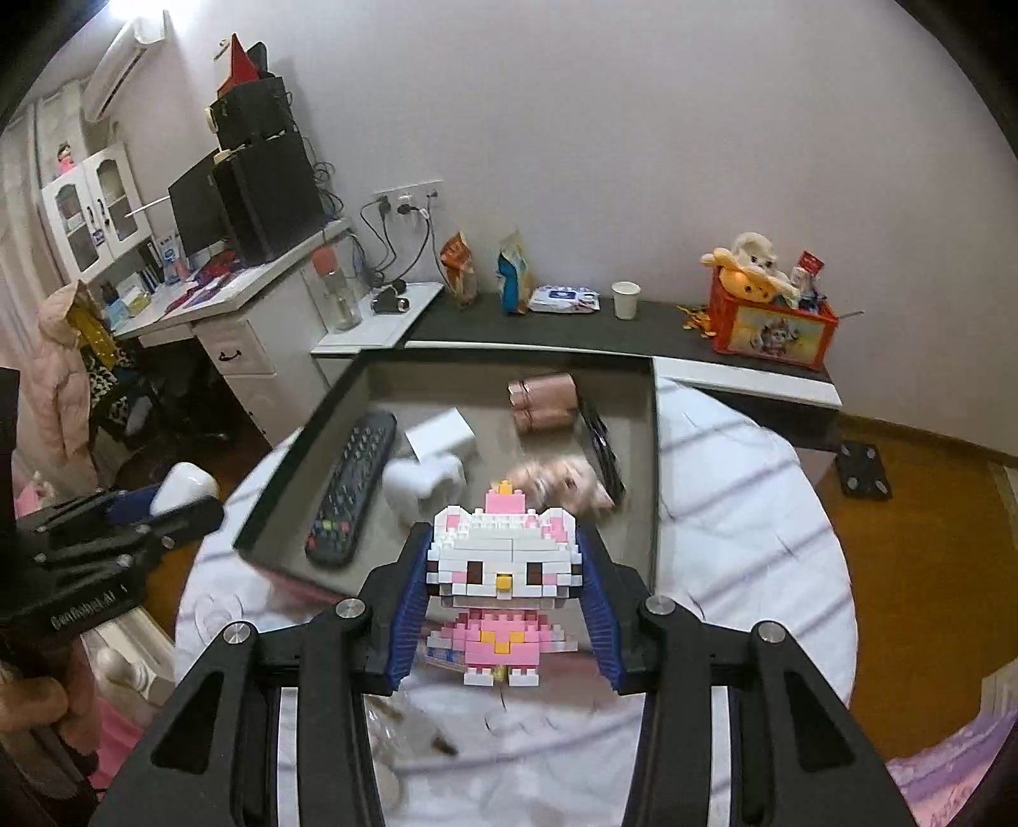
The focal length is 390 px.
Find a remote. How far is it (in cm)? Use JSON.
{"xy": [330, 544], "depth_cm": 27.4}
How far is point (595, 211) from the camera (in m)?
0.93
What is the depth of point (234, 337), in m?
0.88
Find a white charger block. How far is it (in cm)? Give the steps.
Position in the image: (446, 432)
Edge pixels: (415, 454), (469, 427)
Size in the image = √((469 - 415)² + (454 - 427)²) = 60 px
Physical size ≈ 5.0 cm
Distance from the camera = focal length × physical size / size in the image = 390 × 5.0 / 60 = 32.5 cm
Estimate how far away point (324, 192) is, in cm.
105.1
